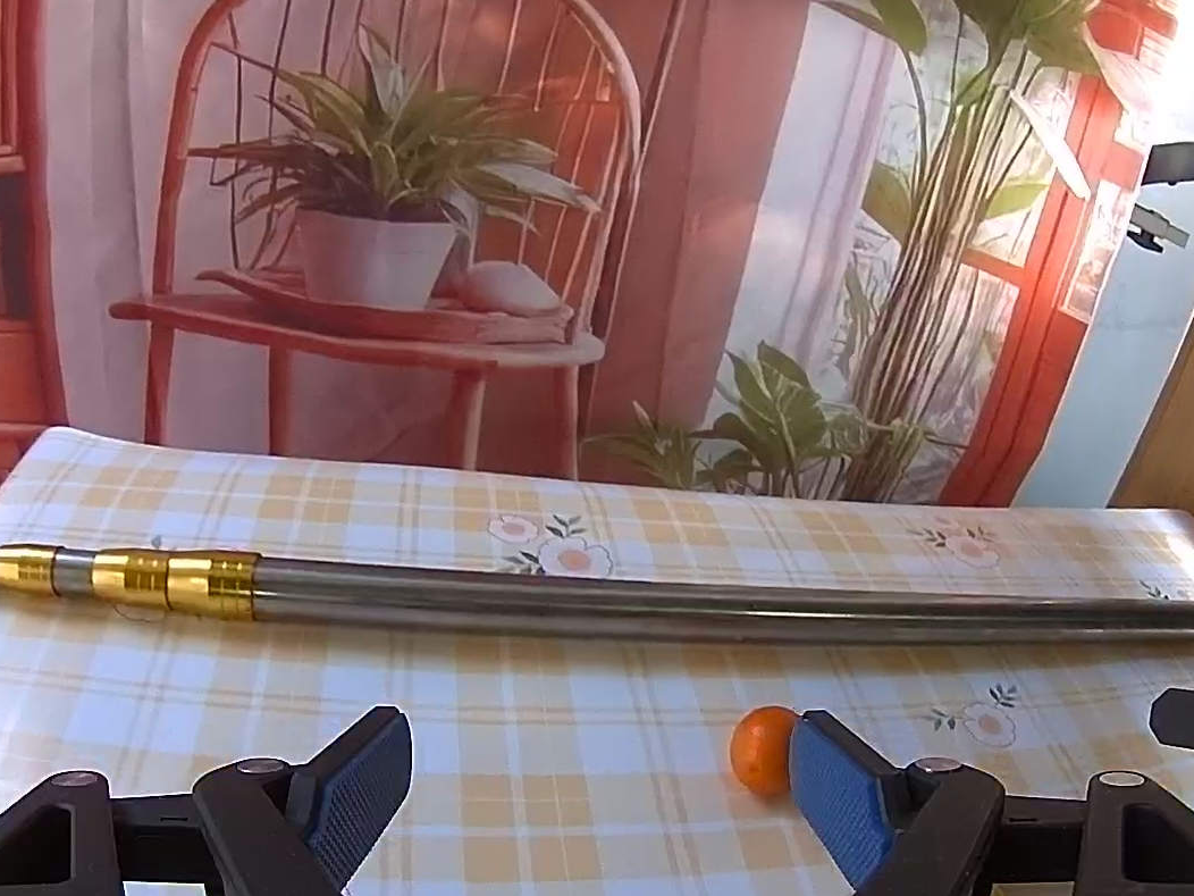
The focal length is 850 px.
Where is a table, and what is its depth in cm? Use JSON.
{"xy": [47, 664], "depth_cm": 30.8}
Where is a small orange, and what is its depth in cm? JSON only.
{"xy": [762, 750], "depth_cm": 31.6}
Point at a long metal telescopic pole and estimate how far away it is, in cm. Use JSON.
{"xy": [728, 602], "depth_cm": 39.2}
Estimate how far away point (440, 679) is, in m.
0.35
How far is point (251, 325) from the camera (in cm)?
72.2
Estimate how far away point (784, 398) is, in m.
0.81
